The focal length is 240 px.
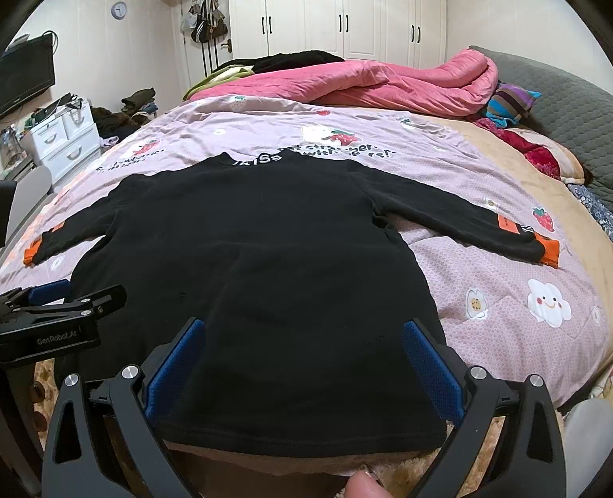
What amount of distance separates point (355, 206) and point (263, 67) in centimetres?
110.1

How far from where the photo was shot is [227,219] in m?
0.299

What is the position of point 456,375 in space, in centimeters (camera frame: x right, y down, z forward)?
(5.2, 4.3, 6.3)

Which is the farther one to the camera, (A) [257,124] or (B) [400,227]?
(A) [257,124]

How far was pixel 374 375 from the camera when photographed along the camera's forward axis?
15.5 cm

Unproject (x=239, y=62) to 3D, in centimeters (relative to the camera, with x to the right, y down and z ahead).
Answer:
(-38.3, -108.0, 105.7)

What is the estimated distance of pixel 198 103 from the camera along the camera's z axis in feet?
2.212

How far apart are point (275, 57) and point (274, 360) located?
1308 mm

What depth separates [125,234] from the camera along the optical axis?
0.277m

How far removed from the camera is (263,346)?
176mm

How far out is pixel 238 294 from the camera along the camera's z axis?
0.696 ft

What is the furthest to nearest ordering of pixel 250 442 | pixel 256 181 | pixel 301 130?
1. pixel 301 130
2. pixel 256 181
3. pixel 250 442

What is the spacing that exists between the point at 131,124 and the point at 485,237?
2.220 m

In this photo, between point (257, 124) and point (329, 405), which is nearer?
point (329, 405)

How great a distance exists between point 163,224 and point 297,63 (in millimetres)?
1038

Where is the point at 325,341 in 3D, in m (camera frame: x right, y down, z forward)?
(0.015, 0.071, 0.177)

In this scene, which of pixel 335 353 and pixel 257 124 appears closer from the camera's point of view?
pixel 335 353

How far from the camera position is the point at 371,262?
23.1cm

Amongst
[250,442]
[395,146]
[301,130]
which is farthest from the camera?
[301,130]

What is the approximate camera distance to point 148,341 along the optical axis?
0.563 feet

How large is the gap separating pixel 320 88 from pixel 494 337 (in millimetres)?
959

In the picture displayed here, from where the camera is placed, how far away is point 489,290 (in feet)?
0.655

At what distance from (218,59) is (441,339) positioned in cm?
355.3
